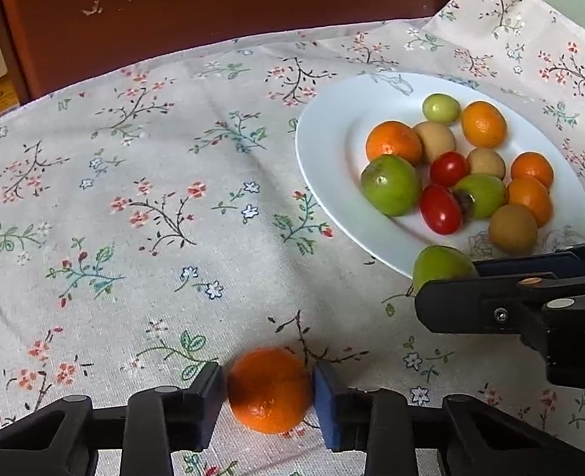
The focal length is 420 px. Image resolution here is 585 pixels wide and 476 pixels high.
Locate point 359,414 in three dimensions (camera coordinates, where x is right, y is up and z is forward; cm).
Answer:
(1.8, -4.6, 10.2)

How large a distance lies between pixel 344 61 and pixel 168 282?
9.18 inches

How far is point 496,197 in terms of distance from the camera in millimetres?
208

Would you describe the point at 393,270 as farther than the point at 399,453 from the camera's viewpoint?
Yes

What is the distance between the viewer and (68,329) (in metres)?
0.171

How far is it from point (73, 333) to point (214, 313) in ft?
0.222

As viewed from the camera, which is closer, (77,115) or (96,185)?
(96,185)

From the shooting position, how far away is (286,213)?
222 mm

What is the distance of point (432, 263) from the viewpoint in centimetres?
15.5

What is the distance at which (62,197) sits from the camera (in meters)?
0.220

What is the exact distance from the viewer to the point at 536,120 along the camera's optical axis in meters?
0.313

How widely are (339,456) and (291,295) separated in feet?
0.246

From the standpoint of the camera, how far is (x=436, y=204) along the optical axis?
8.16 inches

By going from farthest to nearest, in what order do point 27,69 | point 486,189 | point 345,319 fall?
point 27,69 → point 486,189 → point 345,319

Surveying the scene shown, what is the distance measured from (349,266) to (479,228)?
0.267ft

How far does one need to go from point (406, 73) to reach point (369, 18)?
0.105 m

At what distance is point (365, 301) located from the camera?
19.3 cm

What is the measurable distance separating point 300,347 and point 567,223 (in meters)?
0.189

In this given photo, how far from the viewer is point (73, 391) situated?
0.152m

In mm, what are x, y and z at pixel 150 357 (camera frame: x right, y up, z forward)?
(-61, -51, 167)

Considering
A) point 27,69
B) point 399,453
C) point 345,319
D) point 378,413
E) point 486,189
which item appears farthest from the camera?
point 27,69

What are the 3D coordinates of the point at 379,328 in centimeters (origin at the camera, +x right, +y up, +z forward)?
(4.0, -4.0, 18.4)

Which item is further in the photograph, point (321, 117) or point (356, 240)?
point (321, 117)
